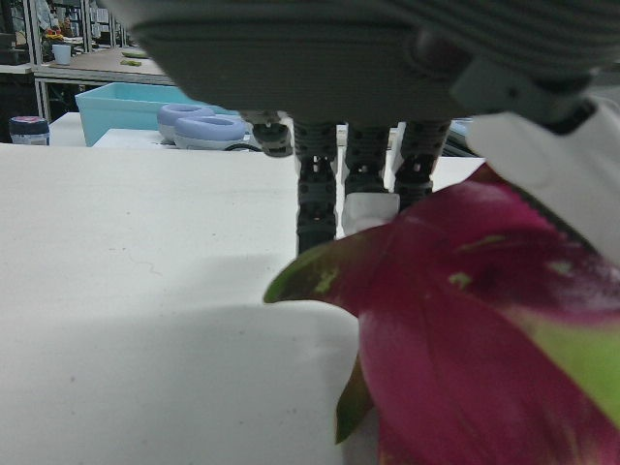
Along the viewing direction, how far away is the surface at x=441, y=269? Roughly is fine.
The depth of the surface at x=441, y=269 is 11 cm.
is the surface at x=527, y=221 behind the surface at x=356, y=136 depth-wise
no
Going by depth from the camera, is the surface at x=10, y=248 the nearer one relative to the surface at x=134, y=385?
no
Find the distance between the surface at x=10, y=248 and the surface at x=442, y=412. Roughly is fine.
The vector from the surface at x=10, y=248 to the surface at x=442, y=412 has a length of 29 cm.
What depth does the camera see the surface at x=372, y=325 at? Roughly is fine.
In camera coordinates, the surface at x=372, y=325 has a depth of 12 cm.
I'd like the distance from the camera to the surface at x=442, y=412. Roughly is fine.
The z-distance from the camera to the surface at x=442, y=412 is 10 cm.
